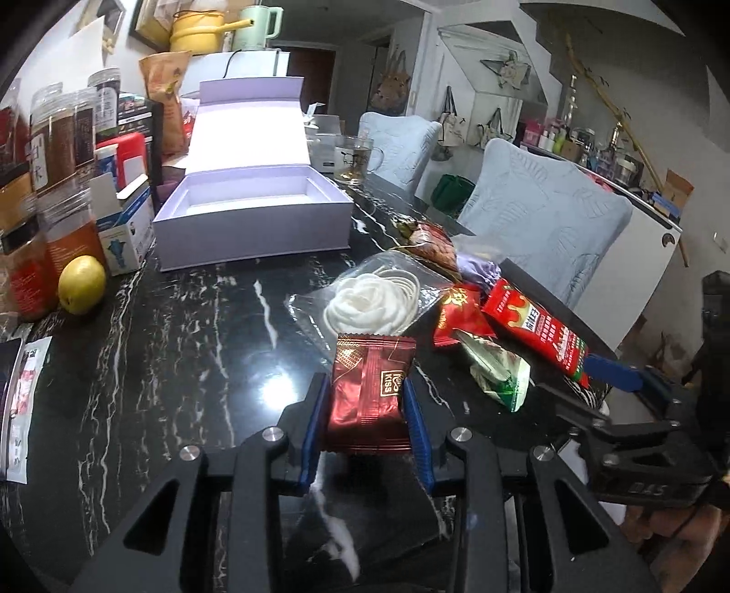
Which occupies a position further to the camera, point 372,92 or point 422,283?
point 372,92

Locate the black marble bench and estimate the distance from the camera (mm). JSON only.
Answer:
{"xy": [192, 319], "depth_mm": 199}

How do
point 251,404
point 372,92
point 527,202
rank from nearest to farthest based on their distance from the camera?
point 251,404, point 527,202, point 372,92

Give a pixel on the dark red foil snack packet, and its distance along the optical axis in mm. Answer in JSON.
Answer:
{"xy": [371, 396], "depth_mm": 121}

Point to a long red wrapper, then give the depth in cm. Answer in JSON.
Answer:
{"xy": [534, 331], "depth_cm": 22.4}

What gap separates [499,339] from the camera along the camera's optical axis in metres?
0.234

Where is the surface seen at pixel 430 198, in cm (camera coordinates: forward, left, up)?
(228.5, -59.1, 96.7)

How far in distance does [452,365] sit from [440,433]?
0.131 meters

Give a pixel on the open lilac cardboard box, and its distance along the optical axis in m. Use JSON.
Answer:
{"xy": [253, 219], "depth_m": 0.259}

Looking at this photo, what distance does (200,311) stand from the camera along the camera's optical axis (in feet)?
0.684

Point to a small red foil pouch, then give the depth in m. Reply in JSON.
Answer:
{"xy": [461, 319], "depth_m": 0.215}

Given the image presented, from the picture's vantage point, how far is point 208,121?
390 millimetres

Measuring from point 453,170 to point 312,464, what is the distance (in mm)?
2566

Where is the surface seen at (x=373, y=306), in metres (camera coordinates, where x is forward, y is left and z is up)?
(0.214, -0.008, 0.001)

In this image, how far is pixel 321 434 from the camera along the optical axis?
9.4cm

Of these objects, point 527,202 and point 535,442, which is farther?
point 527,202

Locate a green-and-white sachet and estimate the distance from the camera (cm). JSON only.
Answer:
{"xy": [497, 372], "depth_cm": 17.3}

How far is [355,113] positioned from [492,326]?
11.658 ft

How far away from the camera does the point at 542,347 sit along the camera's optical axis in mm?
215

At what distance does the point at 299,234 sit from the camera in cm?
29.0

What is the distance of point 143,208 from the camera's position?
0.253m

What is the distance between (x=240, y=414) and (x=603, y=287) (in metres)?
1.736

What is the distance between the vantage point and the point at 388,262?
0.245 m
